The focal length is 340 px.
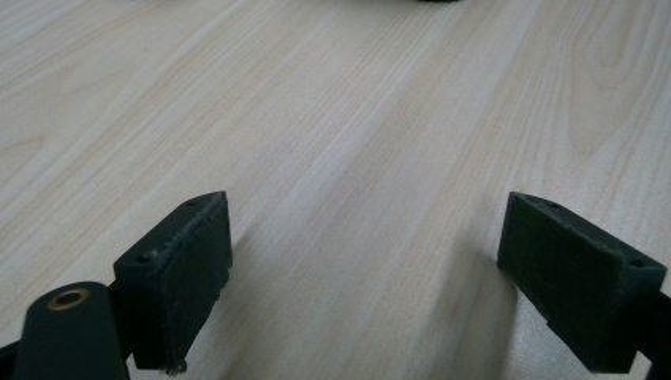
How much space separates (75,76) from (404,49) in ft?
0.450

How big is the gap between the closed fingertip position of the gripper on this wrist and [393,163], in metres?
0.021

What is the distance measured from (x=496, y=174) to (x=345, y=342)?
75 mm

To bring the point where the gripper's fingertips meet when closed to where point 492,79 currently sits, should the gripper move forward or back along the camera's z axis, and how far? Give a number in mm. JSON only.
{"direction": "forward", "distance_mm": 26}

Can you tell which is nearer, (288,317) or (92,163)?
(288,317)

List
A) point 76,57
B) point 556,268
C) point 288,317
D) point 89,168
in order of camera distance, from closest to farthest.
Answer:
point 556,268 < point 288,317 < point 89,168 < point 76,57

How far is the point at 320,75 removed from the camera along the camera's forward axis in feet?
0.459

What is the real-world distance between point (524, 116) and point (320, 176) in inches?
3.21

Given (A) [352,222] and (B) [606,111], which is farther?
(B) [606,111]

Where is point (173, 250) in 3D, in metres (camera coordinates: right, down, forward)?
(-0.030, 0.011, 0.063)

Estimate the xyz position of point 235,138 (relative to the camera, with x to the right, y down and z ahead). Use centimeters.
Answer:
(-3.7, -1.9, 12.5)

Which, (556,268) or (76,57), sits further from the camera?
(76,57)

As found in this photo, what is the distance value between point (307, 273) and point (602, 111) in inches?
5.01

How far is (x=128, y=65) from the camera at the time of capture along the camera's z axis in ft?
0.468

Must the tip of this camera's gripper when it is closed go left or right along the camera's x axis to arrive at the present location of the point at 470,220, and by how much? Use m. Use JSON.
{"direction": "right", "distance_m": 0.034}

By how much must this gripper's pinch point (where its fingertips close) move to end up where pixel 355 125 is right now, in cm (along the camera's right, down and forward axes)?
(-0.2, -3.1, 1.5)

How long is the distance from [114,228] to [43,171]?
3.8 centimetres

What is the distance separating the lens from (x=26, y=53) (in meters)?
0.146

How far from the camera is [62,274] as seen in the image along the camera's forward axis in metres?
0.102

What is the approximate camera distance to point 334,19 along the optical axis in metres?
0.157

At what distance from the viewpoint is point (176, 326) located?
6.1cm

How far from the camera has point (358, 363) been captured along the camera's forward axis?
0.091 meters

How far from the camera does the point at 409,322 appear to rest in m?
0.096

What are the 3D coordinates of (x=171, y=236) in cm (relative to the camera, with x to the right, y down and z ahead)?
(-3.2, 0.9, 6.6)

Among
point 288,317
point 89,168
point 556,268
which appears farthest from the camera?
point 89,168

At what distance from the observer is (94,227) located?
109 millimetres

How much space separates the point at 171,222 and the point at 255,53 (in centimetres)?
9.9
